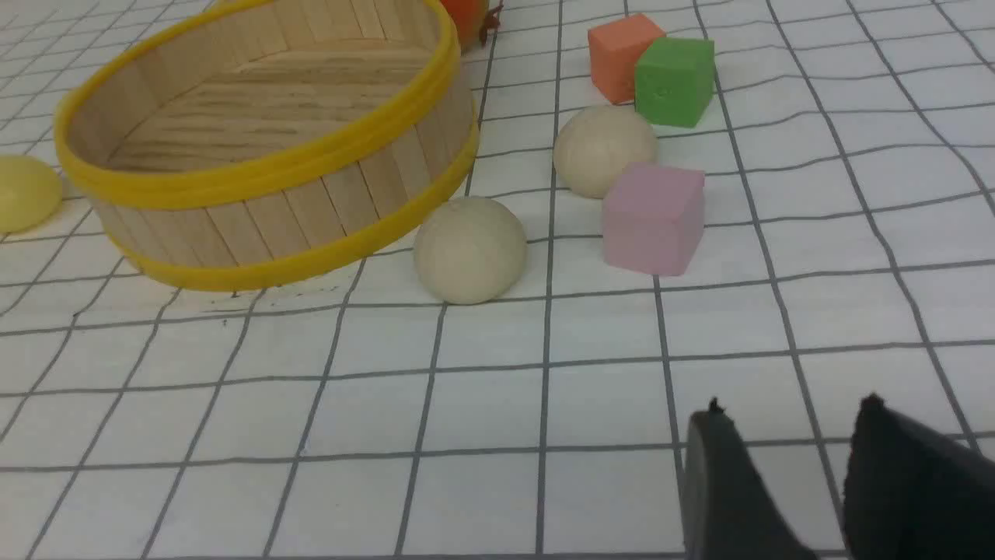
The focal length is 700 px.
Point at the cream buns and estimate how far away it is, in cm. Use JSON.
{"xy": [469, 249], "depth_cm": 31.2}
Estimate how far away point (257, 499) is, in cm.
27.7
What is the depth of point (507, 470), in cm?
26.6
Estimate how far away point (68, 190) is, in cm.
48.3
